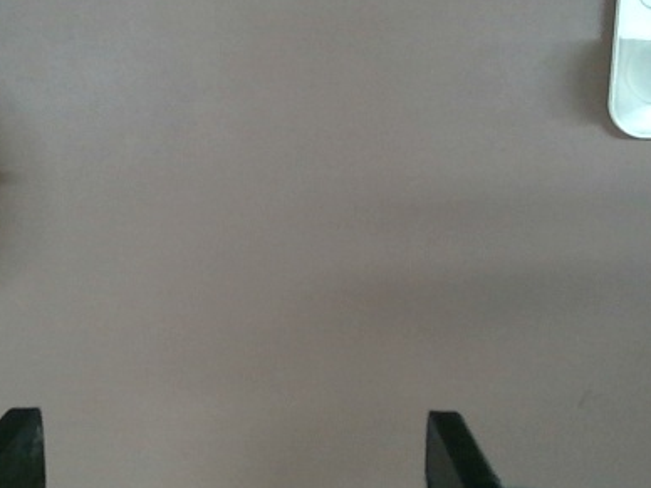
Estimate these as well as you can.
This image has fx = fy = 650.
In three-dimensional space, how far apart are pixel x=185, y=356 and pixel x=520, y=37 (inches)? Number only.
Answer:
16.8
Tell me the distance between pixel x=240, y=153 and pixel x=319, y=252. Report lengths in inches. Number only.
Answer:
4.6
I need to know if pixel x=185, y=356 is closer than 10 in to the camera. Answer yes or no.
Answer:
no
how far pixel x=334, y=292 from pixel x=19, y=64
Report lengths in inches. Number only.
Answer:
13.9
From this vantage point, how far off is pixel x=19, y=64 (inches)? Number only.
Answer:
21.6
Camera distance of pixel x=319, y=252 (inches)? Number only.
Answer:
23.9
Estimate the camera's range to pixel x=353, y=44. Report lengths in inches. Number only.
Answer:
22.7
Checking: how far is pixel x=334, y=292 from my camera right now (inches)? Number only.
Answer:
24.3
